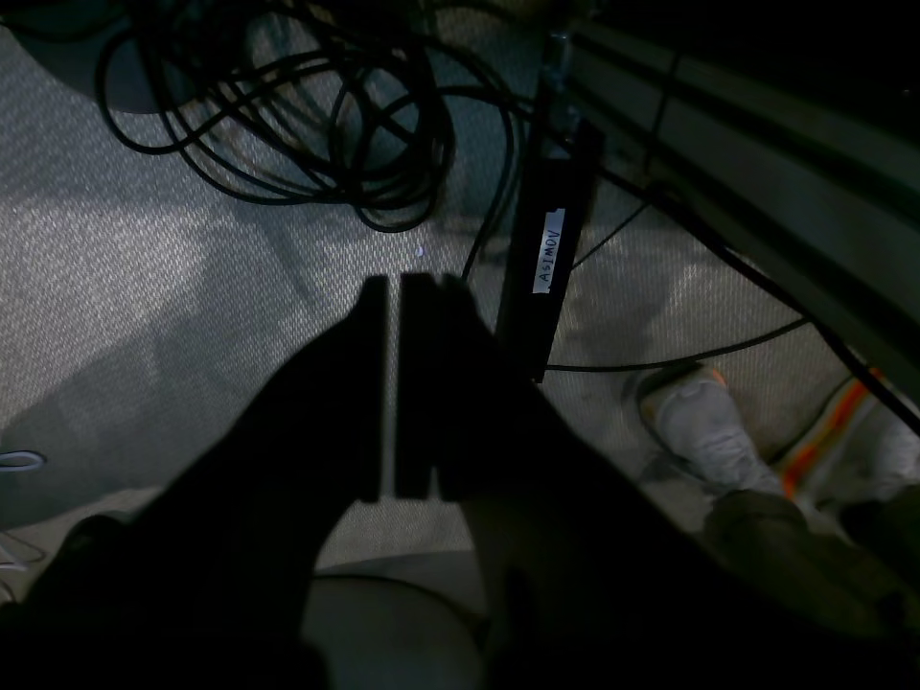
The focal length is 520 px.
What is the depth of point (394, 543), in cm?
112.5
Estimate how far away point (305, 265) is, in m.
0.703
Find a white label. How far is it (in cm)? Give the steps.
Pixel: (553, 226)
Edge pixels: (541, 292), (556, 210)
Size in the image = sqrt((556 - 541)^2 + (292 - 210)^2) = 83 px
Physical size ≈ 10.1 cm
Depth = focal length * physical size / size in the image = 520 * 10.1 / 83 = 63.3 cm
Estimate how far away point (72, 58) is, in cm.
55.1
